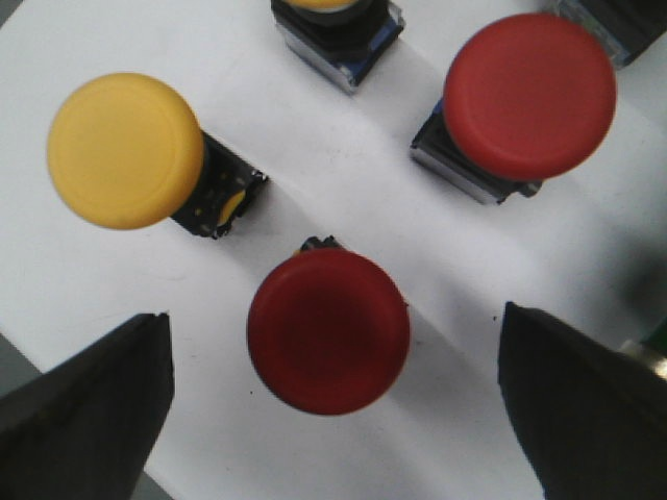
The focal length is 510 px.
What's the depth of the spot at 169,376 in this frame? About 11.1 cm from the camera.
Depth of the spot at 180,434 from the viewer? Looks like 19.5 cm.
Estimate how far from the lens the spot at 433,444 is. Approximately 18.8 cm.
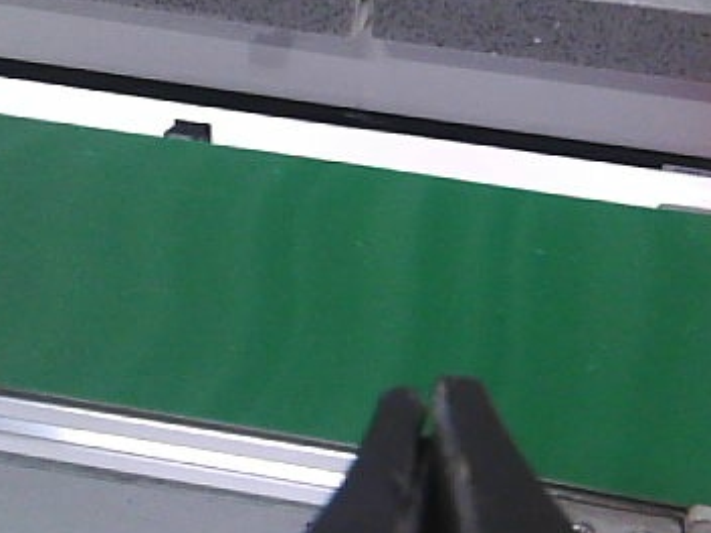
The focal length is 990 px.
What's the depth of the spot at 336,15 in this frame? About 52.7 cm from the camera.
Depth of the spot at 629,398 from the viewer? Looks like 27.9 cm.
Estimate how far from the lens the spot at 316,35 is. Approximately 54.8 cm.
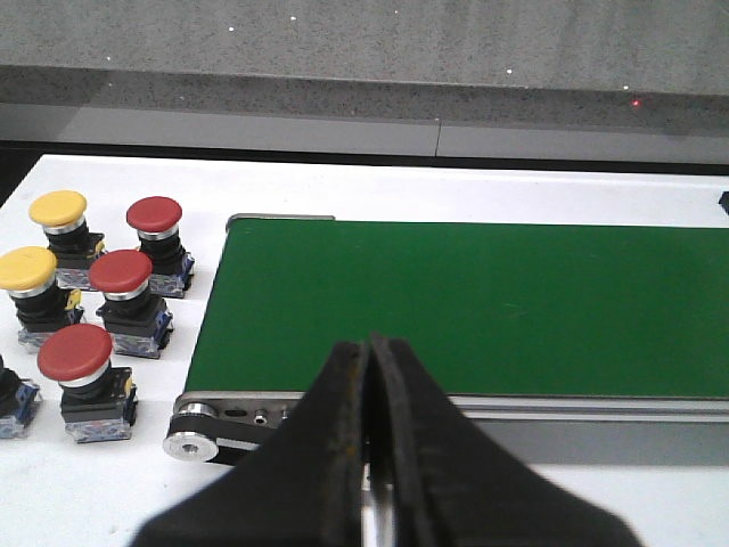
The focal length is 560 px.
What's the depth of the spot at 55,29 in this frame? About 59.4 cm from the camera.
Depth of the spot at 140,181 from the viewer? Looks like 55.7 cm.
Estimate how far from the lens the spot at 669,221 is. Approximately 54.3 cm.
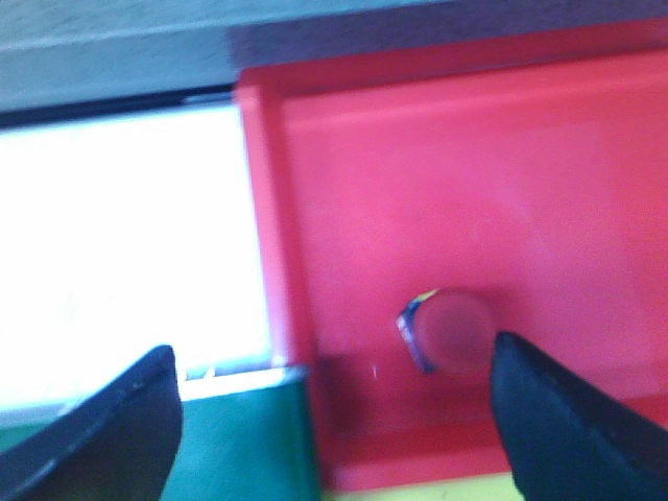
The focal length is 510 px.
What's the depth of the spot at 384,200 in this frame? About 31.7 cm from the camera.
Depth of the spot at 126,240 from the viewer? Looks like 31.4 cm.
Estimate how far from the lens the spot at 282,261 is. Approximately 28.1 cm.
